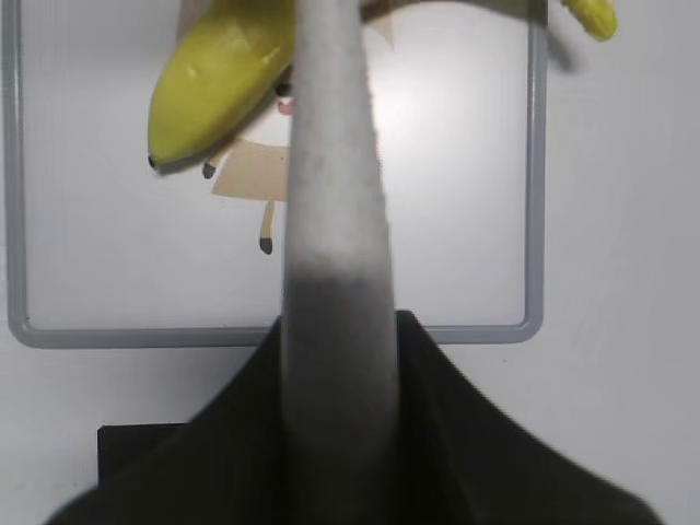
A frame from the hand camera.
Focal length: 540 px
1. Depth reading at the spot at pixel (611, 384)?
About 23.5 cm
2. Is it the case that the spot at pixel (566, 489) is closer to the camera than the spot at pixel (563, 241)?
Yes
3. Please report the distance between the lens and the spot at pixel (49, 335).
About 22.3 cm
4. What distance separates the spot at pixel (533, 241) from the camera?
About 22.6 cm
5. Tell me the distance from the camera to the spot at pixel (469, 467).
About 6.5 cm
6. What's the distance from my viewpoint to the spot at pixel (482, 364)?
About 23.4 cm
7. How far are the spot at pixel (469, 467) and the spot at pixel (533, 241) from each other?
About 17.4 cm
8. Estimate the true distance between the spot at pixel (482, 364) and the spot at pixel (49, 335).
About 18.2 cm
